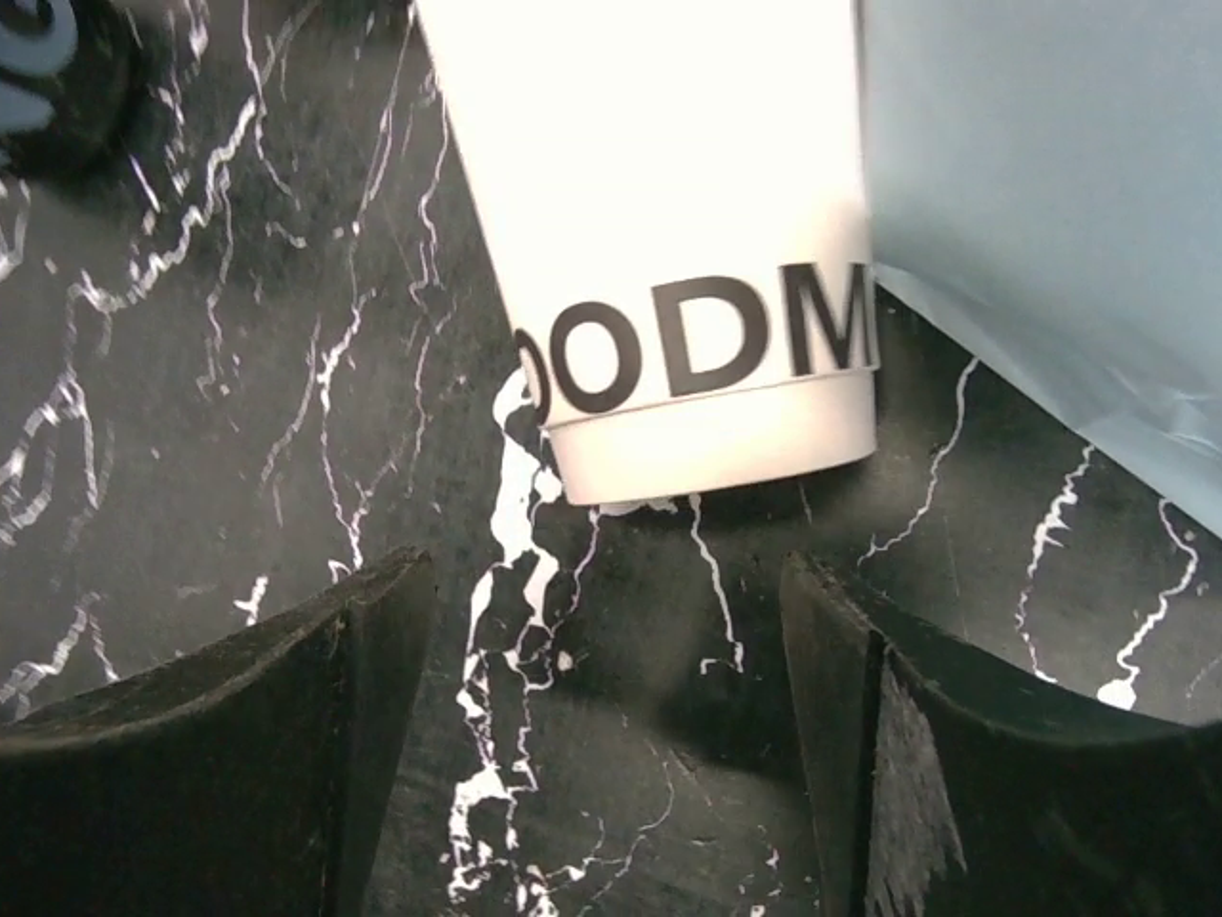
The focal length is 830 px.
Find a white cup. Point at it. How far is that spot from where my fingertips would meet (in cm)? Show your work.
Where the fingertips would meet: at (601, 565), depth ≈ 14.9 cm
White cup: at (657, 132), depth ≈ 13.3 cm
Ahead = object depth - fingertip depth = 13.3 - 14.9 = -1.6 cm
Right of the fingertips ≈ 1.0 cm
Down from the fingertips ≈ -7.1 cm
Total distance = sqrt(ahead^2 + right^2 + down^2) = sqrt((-1.6)^2 + 1.0^2 + (-7.1)^2) = 7.3 cm
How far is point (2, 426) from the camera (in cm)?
25.3
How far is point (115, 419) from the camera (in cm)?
24.2
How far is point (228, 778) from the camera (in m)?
0.076
